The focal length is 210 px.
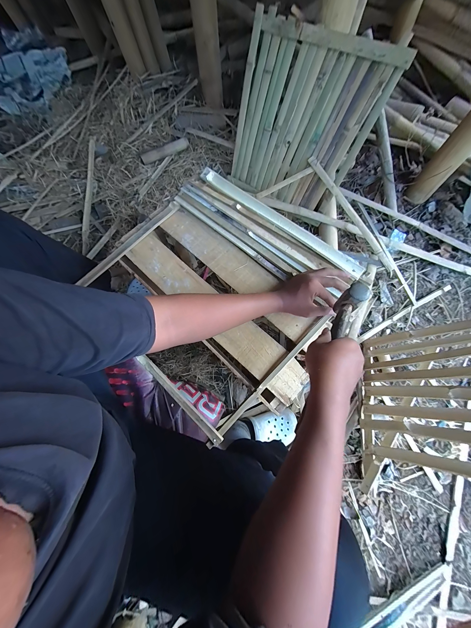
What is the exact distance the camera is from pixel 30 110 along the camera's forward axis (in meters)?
1.12

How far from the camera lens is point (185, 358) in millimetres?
763

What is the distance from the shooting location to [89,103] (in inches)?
43.31

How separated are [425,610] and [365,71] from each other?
5.172 feet

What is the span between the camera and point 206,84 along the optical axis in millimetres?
972

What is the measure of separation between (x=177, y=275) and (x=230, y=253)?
5.82 inches

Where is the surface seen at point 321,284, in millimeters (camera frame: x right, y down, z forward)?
(178, -60, 428)

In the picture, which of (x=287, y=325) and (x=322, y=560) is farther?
(x=287, y=325)

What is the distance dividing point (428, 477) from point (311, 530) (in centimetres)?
81.8

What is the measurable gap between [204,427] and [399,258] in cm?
101.1

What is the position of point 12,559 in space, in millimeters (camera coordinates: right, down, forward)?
(-82, 90, 76)

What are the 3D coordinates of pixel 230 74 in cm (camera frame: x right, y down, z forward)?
(-2.5, -126.7, 109.2)

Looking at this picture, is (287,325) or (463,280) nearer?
(287,325)

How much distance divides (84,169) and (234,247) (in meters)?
0.99

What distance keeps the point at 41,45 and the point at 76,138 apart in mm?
680

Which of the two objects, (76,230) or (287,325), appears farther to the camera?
(76,230)

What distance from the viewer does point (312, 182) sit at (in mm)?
834

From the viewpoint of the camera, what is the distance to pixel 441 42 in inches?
35.09

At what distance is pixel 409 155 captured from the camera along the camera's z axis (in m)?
0.94

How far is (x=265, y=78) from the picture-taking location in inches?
28.65

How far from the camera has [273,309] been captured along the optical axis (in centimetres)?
44.6

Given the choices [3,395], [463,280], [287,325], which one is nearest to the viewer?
[3,395]

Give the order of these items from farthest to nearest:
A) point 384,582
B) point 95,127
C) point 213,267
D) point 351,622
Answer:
point 95,127, point 384,582, point 213,267, point 351,622
